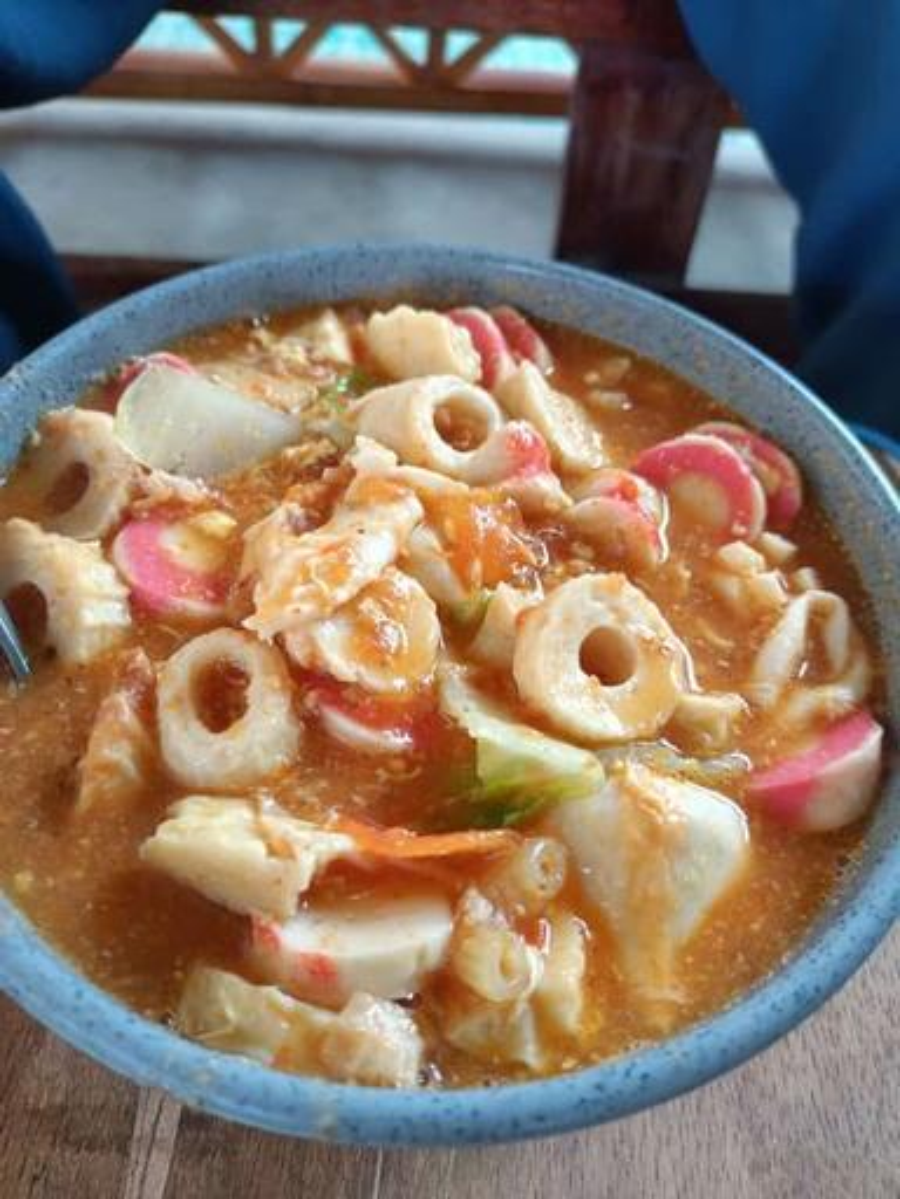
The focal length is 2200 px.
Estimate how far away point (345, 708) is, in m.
0.382
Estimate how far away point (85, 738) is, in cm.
38.7
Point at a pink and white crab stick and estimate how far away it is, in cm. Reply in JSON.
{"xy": [823, 778], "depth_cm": 38.5}
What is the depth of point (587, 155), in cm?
52.9
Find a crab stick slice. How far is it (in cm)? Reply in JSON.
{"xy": [355, 947], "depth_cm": 35.2}
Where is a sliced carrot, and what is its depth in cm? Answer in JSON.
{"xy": [423, 841], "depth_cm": 36.4}
